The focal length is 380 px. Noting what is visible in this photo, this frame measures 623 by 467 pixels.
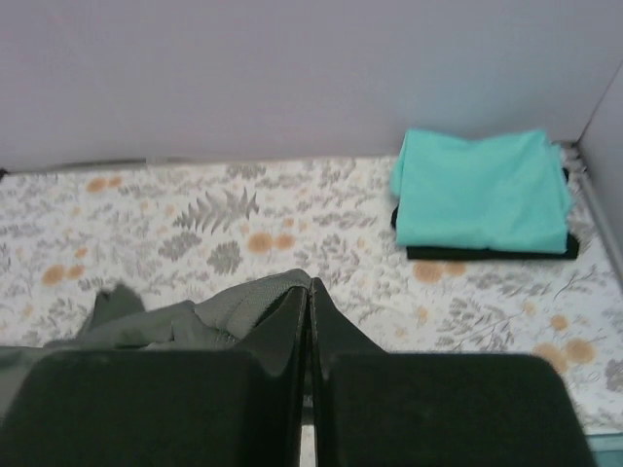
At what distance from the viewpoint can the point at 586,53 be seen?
20.90 inches

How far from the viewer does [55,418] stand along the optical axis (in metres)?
0.03

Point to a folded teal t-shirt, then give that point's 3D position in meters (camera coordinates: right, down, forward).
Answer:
(482, 191), at (0.247, -0.068, 0.552)

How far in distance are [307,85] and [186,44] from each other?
0.19 m

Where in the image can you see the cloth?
(223, 306)

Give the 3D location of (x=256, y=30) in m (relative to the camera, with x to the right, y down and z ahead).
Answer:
(-0.079, -0.297, 0.544)

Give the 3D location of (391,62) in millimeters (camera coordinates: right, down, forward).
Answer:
(119, -261, 566)

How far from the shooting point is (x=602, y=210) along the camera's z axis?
57.7 cm

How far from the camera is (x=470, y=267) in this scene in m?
0.54

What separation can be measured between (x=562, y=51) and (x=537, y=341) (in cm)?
40.0

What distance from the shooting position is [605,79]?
56.0cm

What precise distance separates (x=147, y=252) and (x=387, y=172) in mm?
431

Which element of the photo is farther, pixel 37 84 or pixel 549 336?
pixel 37 84

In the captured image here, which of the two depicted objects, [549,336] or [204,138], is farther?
[204,138]

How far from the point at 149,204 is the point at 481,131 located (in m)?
0.60

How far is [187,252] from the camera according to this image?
62.7 centimetres

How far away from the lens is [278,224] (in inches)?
25.00

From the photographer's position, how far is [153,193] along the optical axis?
0.72m

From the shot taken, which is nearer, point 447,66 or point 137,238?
point 447,66
